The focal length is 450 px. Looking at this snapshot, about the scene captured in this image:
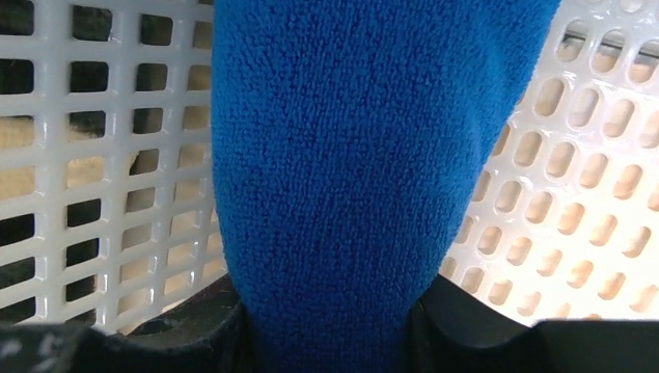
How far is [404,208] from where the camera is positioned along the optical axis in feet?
0.267

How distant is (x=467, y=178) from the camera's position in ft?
0.282

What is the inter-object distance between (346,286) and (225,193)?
0.029 m

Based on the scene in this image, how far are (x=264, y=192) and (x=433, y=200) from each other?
1.22 inches

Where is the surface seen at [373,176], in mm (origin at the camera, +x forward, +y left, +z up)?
(79, -8, 2)

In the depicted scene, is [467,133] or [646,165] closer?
[467,133]

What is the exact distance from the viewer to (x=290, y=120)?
0.253ft

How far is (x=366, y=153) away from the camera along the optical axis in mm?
77

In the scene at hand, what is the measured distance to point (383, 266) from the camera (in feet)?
0.279

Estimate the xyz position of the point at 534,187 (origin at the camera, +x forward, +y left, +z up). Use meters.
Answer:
(0.131, -0.062, 0.000)

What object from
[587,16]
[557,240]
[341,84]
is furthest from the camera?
[557,240]

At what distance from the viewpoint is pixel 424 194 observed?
0.081m

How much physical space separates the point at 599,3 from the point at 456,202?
7.2 centimetres

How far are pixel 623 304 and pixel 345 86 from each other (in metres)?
0.116

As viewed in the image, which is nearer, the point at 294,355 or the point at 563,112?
the point at 294,355

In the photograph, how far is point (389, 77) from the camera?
7.4 centimetres

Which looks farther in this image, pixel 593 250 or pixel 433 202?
pixel 593 250

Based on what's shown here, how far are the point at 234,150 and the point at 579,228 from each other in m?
0.105

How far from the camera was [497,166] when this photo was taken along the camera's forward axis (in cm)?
13.4

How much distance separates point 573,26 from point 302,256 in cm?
9.5

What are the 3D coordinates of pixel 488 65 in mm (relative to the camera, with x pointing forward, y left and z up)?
(78, -28, 21)

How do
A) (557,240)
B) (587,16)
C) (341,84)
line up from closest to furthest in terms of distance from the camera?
(341,84) → (587,16) → (557,240)

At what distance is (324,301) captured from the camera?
8.6 cm
